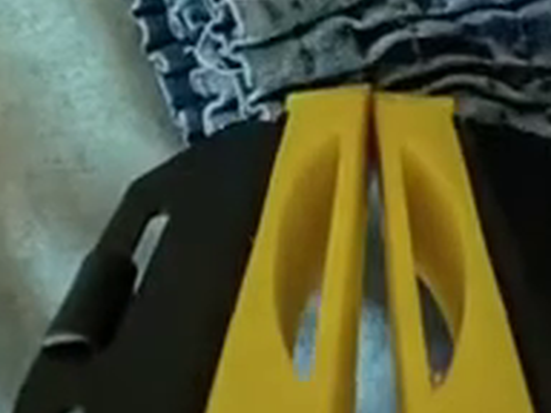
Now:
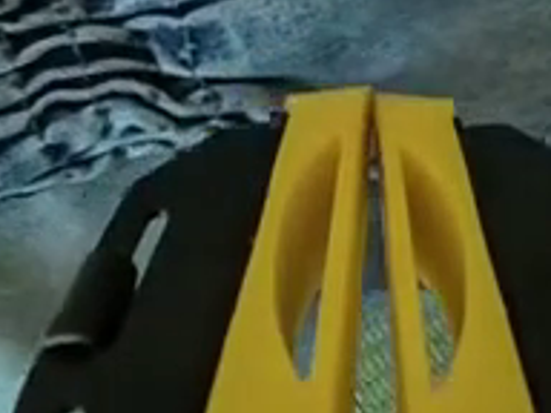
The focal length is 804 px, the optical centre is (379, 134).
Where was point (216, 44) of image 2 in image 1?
[549, 37]
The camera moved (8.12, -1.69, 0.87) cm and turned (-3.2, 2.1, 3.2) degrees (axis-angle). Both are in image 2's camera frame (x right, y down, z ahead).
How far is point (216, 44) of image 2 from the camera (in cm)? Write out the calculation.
Match in image 1: (549, 37)
Lens distortion: small
With the camera's turn undone = (549, 37) rotated by (3.2, -2.1, -3.2) degrees = (513, -17)
Shift in x = 513 - 216 = 297 px
Pixels from centre = 513 - 379 = 134 px
Depth = (focal length · move right - pixels from centre · move ahead) / shift = (804 · 8.12 - 134 · 0.87) / 297 = (6528.48 - 116.58) / 297 = 6411.9 / 297 = 21.6 cm
